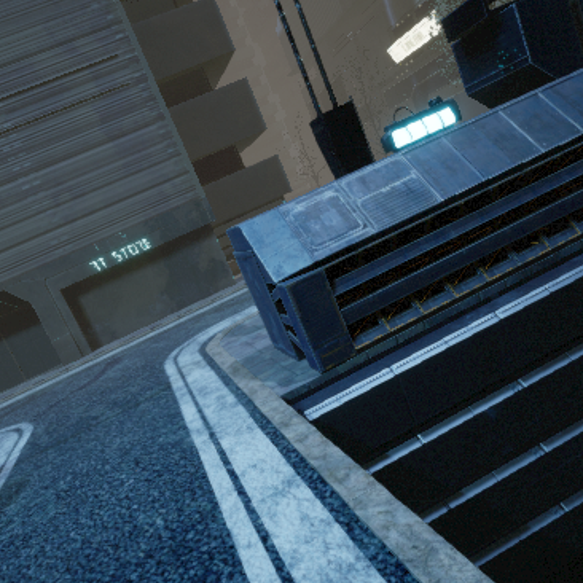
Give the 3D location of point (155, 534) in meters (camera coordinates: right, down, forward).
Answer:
(-1.16, 2.06, 4.09)

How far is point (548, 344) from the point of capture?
666cm

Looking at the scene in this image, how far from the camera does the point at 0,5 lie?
555 inches

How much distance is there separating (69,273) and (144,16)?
1014 centimetres

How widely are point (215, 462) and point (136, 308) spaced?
11.8m

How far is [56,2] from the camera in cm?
1455

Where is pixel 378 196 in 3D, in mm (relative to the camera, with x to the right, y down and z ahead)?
(1054, -1170, 6683)

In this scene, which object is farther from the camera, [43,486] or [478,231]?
[478,231]

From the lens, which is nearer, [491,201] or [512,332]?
[512,332]

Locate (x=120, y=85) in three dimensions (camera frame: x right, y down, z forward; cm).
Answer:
(-520, -613, 1522)

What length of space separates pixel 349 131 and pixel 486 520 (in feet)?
19.9

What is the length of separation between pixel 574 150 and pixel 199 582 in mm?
7016

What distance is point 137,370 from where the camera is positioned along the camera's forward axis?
10.5 metres

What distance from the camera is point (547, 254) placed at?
726 centimetres

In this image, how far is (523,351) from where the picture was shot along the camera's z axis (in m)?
6.54

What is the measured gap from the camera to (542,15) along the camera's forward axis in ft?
31.7

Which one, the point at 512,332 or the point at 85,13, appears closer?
the point at 512,332

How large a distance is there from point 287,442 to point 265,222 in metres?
2.91

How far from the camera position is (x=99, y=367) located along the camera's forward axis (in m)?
12.7

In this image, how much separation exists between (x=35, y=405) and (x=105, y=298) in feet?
16.2

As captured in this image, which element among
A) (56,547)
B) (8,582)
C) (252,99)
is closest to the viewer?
(8,582)

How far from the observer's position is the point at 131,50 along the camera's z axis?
15.3 m

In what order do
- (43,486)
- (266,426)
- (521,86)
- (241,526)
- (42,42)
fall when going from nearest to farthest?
(241,526)
(266,426)
(43,486)
(521,86)
(42,42)
